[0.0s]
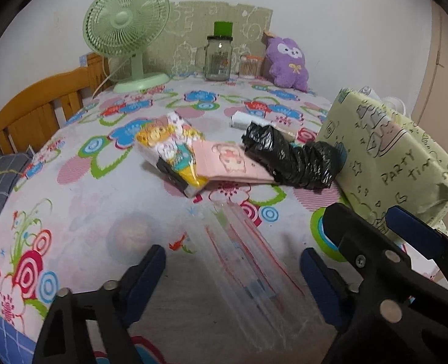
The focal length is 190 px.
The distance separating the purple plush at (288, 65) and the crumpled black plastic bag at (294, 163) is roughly 49.3 cm.
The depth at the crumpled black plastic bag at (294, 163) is 16.6 cm.
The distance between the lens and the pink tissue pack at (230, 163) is 16.0 cm.
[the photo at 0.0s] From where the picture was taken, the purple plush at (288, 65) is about 48.4 cm away.
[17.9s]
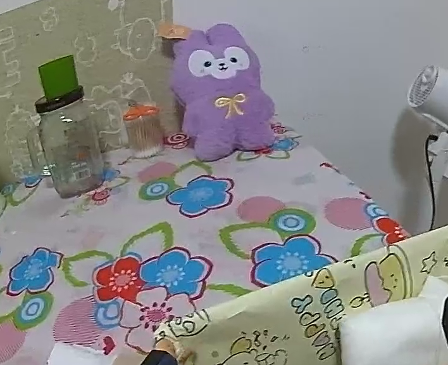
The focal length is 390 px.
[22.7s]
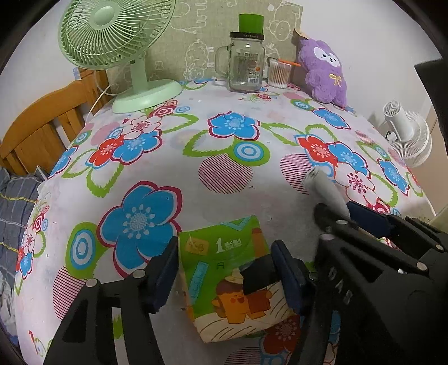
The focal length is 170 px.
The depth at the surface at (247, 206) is 14.9 cm.
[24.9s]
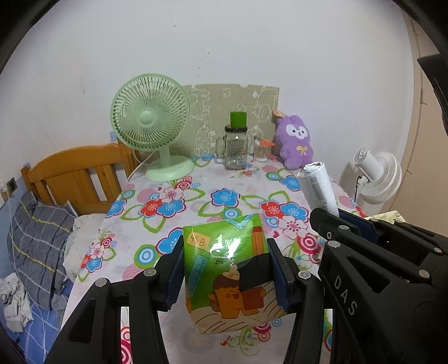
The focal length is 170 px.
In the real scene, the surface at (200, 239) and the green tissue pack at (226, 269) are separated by 2.5 cm, point to point.
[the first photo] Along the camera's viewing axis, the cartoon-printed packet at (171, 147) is 15.1 cm out.
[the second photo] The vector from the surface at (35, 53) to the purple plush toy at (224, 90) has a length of 33.3 cm.
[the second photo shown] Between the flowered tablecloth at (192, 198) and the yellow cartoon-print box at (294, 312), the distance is 30.3 cm.
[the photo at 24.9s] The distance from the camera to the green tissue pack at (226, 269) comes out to 9.8 cm.
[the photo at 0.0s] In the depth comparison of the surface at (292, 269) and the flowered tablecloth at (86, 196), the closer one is the surface at (292, 269).
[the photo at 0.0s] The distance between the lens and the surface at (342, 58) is 56.4 cm.
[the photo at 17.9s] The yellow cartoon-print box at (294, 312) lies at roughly 19.0 cm from the camera.
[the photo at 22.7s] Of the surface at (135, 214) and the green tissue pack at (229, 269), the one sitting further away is the surface at (135, 214).
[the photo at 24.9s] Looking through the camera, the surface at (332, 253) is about 6.3 cm away.
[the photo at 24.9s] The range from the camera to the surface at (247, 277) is 9.4 cm.
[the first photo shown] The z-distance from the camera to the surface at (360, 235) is 6.3 cm.
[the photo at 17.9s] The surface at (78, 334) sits 31.2 cm from the camera.
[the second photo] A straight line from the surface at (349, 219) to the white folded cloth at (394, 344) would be 22.8 cm long.
